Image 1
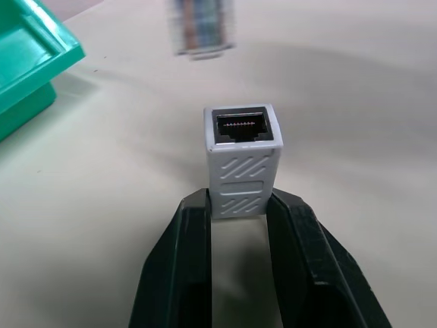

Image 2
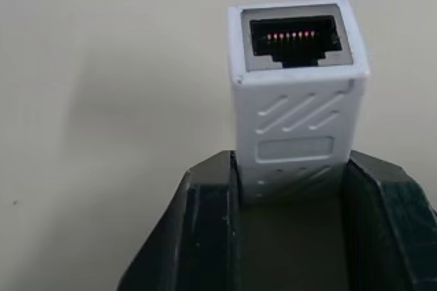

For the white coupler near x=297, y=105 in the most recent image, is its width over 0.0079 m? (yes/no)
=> yes
